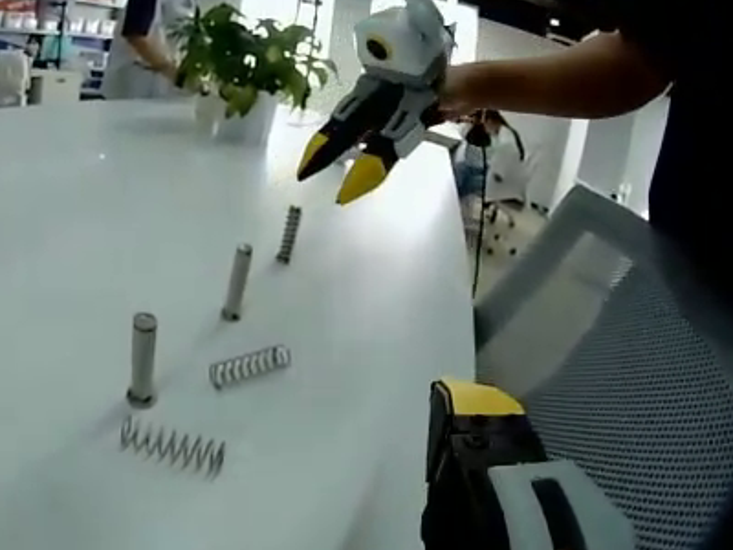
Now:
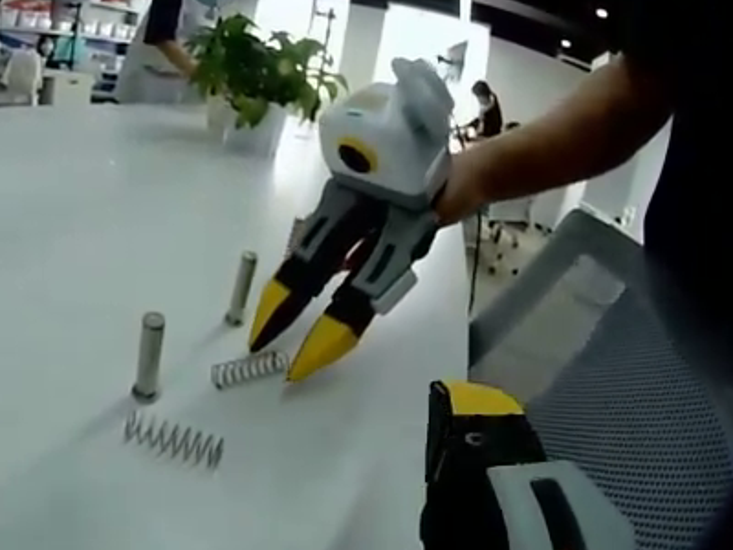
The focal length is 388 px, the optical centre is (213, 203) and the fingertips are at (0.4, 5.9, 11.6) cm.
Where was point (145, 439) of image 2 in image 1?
[142, 446]
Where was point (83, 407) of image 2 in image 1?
[77, 414]
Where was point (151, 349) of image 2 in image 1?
[143, 351]
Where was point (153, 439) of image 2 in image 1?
[150, 446]
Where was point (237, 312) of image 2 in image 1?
[233, 307]
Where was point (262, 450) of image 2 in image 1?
[265, 450]
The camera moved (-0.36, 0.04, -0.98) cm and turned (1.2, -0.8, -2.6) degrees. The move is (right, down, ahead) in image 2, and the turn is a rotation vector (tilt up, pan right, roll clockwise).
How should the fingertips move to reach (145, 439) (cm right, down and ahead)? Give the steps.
Match in image 1: (142, 446)
Lens distortion: too large to triangulate
Depth by eye ~ 17.4 cm
Right of the camera ~ -3.6 cm
Down from the camera ~ 12.3 cm
From the fingertips = (right, down, depth) - fingertips = (-3.6, 12.3, 17.4) - (0.4, 5.9, 11.6) = (-4.0, 6.4, 5.8) cm
If I closed now, would that point be between the fingertips? no
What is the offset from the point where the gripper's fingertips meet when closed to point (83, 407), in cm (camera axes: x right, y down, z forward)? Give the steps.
Match in image 1: (77, 414)
Lens distortion: too large to triangulate
Depth by eye ~ 18.5 cm
Right of the camera ~ -7.2 cm
Down from the camera ~ 11.3 cm
From the fingertips = (right, down, depth) - fingertips = (-7.2, 11.3, 18.5) - (0.4, 5.9, 11.6) = (-7.6, 5.4, 6.9) cm
If I closed now, would that point be between the fingertips? no
